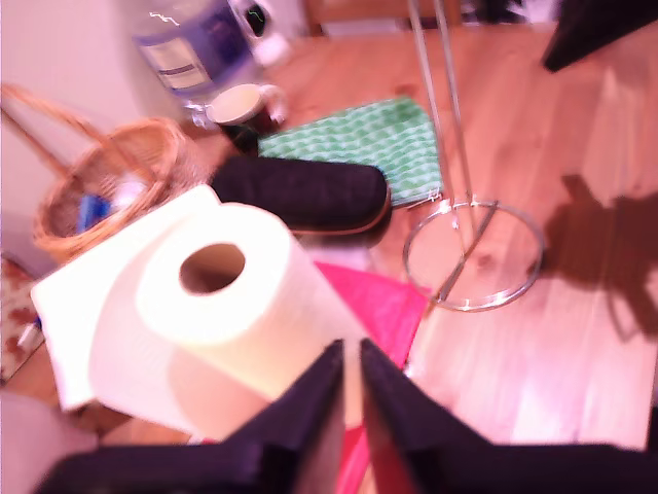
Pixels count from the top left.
Compare the spot at 519,108 with the spot at 292,87: which one is closer to the camera?
A) the spot at 292,87
B) the spot at 519,108
Answer:
B)
Please report the distance between the lens and the spot at 332,479.
A) 6.2 centimeters
B) 10.6 centimeters
Answer:
B)
Work out how far the spot at 382,391 is from the camera's viewpoint.
A) 4.5 centimeters
B) 9.8 centimeters
C) 2.0 centimeters
Answer:
B)
Estimate the camera's range to the spot at 181,26.
A) 18.2 centimeters
B) 64.4 centimeters
C) 42.2 centimeters
D) 27.7 centimeters
Answer:
B)
Who is nearer to the camera, the spot at 637,408 or the spot at 590,273?
A) the spot at 590,273
B) the spot at 637,408
Answer:
B)
Between the spot at 181,26 and the spot at 382,391, what's the distance?
A) 117.7 centimeters
B) 68.1 centimeters
C) 203.2 centimeters
Answer:
B)
